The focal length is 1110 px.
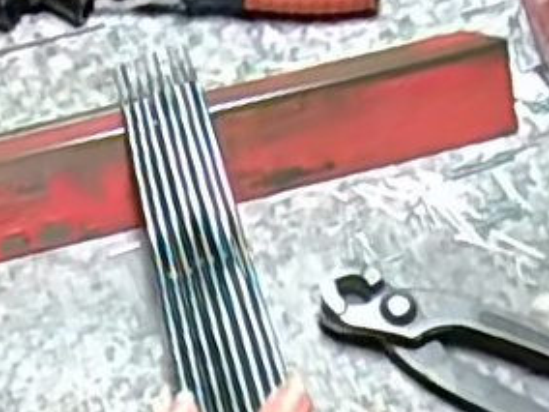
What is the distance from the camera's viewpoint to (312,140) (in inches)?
16.07

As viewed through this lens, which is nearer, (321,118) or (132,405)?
(132,405)

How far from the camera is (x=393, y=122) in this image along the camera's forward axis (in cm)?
41.6

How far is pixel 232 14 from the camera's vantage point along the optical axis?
45.6 centimetres

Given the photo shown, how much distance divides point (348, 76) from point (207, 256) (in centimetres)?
8.6

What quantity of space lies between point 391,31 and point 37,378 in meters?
0.20

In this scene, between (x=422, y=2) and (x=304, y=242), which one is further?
(x=422, y=2)

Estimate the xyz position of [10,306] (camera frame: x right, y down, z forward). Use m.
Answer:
(-0.092, 0.035, 0.383)

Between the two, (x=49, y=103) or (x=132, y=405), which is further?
(x=49, y=103)

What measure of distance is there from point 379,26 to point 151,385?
0.587ft

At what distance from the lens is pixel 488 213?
0.41 meters

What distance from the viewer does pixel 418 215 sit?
41.1cm

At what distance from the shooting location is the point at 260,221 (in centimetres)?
40.6

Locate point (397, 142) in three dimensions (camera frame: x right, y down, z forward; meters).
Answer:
(0.045, -0.024, 0.419)

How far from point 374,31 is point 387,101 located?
52 millimetres

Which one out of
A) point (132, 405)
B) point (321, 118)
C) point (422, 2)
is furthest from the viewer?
point (422, 2)

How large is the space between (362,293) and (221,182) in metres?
0.06

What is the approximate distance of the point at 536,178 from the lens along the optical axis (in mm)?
422

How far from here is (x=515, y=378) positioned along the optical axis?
1.248 feet

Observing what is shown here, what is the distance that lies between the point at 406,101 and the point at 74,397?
0.16 m

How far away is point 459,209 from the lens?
0.41 metres

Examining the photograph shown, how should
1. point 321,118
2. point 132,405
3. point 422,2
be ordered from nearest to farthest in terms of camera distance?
1. point 132,405
2. point 321,118
3. point 422,2

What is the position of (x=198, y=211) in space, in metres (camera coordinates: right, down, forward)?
(-0.026, 0.002, 0.381)
